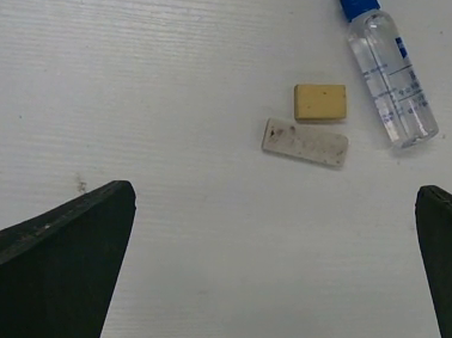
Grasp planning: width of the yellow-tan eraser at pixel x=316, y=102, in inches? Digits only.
0.9
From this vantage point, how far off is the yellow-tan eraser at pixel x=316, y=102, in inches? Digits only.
11.9
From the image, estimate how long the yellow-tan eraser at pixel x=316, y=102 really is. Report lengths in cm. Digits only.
3.4
